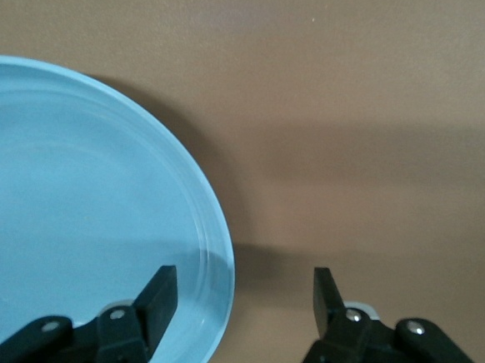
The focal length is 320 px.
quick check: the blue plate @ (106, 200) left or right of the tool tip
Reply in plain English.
Relative to the gripper, the blue plate @ (106, 200) is on the left.
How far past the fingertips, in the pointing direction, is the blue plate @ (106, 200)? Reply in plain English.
The gripper's remaining advance to be level with the blue plate @ (106, 200) is 13 mm.
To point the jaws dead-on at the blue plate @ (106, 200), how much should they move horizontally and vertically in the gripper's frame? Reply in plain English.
To center the blue plate @ (106, 200) on the tool axis, the gripper moves 76 mm to the left and 39 mm up.
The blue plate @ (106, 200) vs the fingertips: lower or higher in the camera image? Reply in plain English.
In the camera image, the blue plate @ (106, 200) appears higher than the fingertips.
